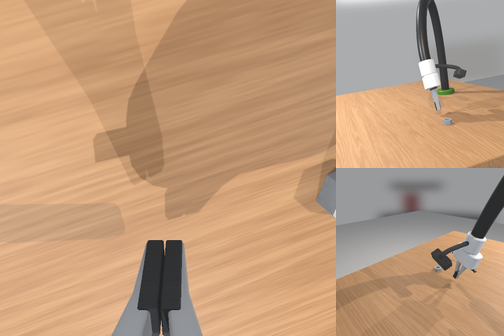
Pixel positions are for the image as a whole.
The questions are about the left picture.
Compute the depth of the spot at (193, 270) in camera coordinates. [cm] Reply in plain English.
Around 16.4 centimeters.

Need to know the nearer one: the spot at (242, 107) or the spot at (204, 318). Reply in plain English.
Closer: the spot at (242, 107)

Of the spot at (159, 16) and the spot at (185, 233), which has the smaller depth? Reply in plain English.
The spot at (159, 16), by the look of it.

